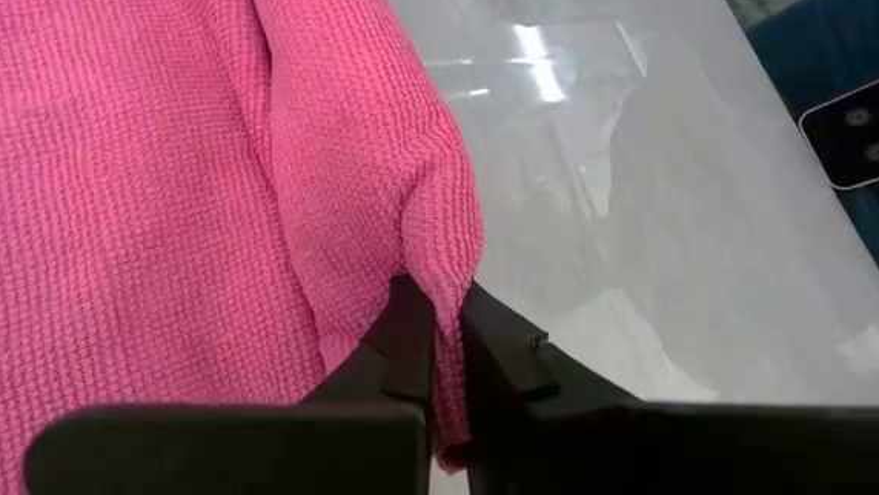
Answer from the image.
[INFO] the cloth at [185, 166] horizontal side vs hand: left
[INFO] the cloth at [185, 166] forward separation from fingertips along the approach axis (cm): 2
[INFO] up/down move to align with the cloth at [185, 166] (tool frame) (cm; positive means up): 3
